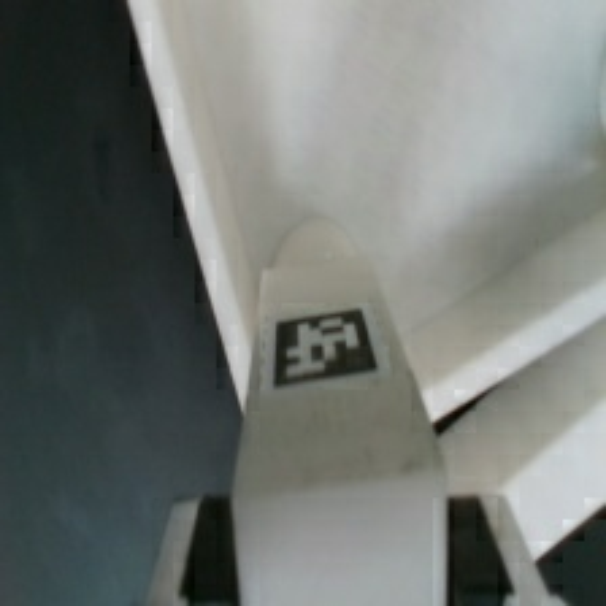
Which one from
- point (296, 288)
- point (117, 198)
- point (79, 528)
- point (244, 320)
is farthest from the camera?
point (79, 528)

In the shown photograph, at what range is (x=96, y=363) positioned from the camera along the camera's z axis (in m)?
0.158

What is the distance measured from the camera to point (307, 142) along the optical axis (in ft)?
0.464

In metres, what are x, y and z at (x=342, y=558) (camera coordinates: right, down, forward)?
(0.005, 0.022, 0.063)

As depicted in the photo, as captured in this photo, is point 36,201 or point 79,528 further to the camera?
point 79,528

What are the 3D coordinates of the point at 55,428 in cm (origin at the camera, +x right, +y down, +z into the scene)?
(-9.5, 2.8, 16.3)

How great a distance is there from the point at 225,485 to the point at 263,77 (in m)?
0.088

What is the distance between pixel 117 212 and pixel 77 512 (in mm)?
72

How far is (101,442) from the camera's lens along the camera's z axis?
163mm

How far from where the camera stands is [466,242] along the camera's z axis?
147 mm

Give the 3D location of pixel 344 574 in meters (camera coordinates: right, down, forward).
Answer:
(0.006, 0.023, 0.064)

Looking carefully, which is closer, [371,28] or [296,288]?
[296,288]

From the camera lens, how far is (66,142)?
14.4 centimetres

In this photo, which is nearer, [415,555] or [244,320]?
[415,555]

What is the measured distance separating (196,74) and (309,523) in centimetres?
9.9

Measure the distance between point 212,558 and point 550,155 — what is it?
0.128m

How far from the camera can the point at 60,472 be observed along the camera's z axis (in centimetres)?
16.6

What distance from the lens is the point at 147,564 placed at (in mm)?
173

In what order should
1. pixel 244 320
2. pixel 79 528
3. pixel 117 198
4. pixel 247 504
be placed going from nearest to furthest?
pixel 247 504, pixel 244 320, pixel 117 198, pixel 79 528

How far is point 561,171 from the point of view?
142 millimetres

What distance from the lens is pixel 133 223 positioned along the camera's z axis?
14.8 centimetres
